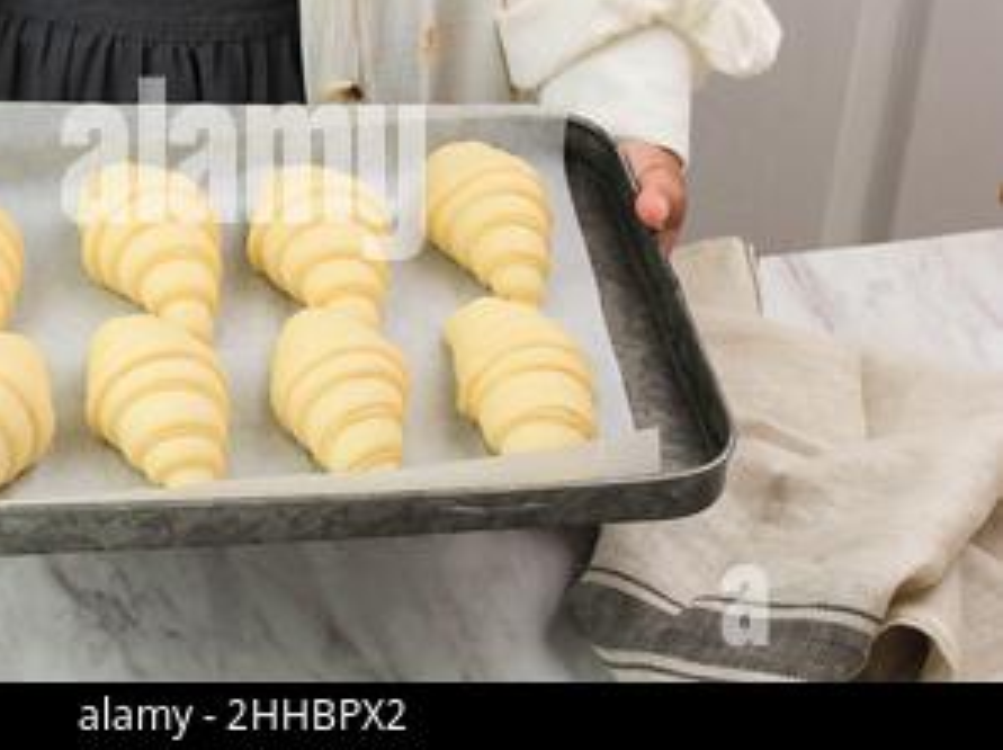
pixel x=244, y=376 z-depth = 4.6 feet
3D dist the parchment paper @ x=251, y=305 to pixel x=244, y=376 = 0.2 feet
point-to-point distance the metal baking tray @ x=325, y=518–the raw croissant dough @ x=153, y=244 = 0.7 feet
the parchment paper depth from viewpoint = 4.8 feet
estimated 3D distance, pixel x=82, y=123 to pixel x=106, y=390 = 0.7 feet
